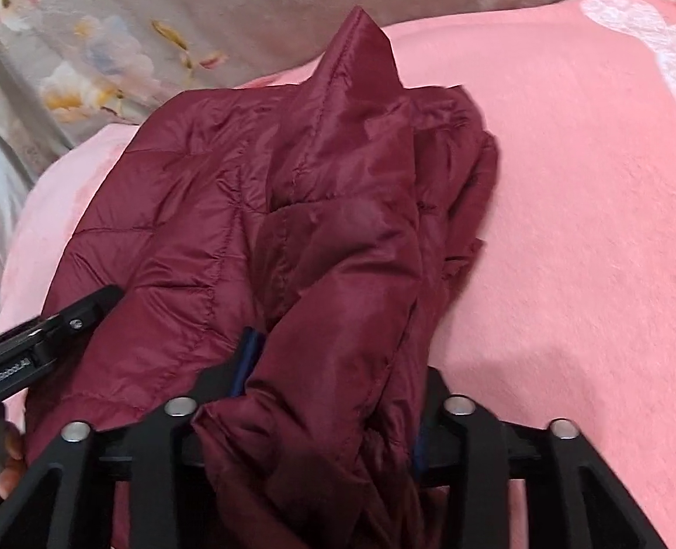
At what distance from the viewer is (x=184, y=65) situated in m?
0.433

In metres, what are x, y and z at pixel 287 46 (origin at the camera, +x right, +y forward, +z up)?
(-0.064, 0.412, 0.303)

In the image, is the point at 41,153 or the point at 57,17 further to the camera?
the point at 41,153

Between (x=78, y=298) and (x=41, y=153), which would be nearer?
(x=78, y=298)

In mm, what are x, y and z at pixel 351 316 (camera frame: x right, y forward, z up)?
(3, 92, -11)

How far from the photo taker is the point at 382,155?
0.385ft

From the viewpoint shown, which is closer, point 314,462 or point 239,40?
point 314,462

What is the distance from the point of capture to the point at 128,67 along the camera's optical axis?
0.425 m

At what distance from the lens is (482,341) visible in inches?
5.50

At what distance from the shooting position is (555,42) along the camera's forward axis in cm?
24.4

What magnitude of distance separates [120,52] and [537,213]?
0.576 meters

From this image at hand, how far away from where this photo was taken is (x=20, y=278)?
416mm

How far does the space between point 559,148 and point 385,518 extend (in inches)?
8.35

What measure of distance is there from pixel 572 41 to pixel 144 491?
414 millimetres

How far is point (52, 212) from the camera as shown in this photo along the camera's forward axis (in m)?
0.431

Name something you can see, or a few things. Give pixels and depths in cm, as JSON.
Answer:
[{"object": "pink blanket", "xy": [609, 236], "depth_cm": 13.8}, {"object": "jacket", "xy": [305, 219], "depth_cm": 11.6}]

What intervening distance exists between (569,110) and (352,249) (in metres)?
0.206

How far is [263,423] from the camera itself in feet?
0.255
